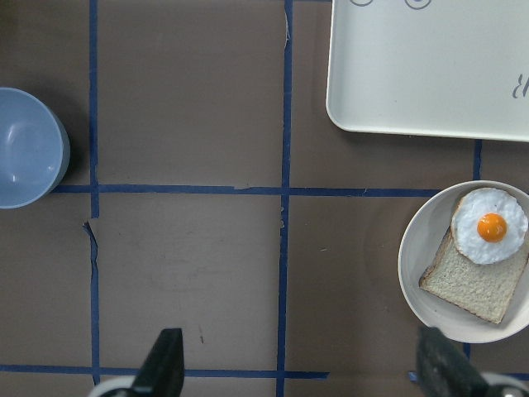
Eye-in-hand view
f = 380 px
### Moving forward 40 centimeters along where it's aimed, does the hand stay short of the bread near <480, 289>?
no

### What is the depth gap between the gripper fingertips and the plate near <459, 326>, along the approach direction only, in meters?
about 0.305 meters

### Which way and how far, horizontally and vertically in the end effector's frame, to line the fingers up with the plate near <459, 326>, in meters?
right: 0.226 meters, down: 0.135 meters

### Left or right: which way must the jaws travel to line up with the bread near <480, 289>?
right

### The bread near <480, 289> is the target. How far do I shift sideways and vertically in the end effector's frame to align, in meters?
right: 0.247 meters, down: 0.086 meters

